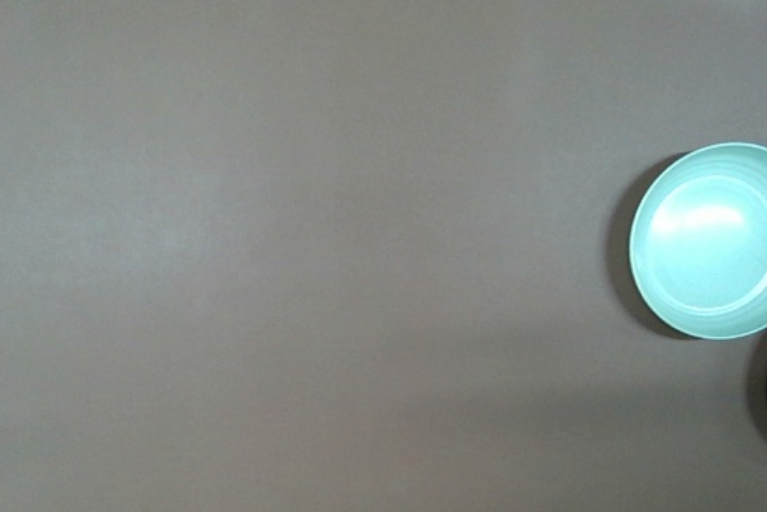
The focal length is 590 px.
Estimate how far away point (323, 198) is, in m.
0.611
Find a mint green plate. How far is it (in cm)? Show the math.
Position in the image: (719, 222)
Opposite edges: (717, 145), (717, 339)
Size in the image = 339 - 145 = 194 px
Actual size ≈ 19.7 cm
Distance from the camera = focal length × actual size / size in the image = 590 × 19.7 / 194 = 59.9 cm
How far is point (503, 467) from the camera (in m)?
0.644
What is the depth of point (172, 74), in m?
0.597
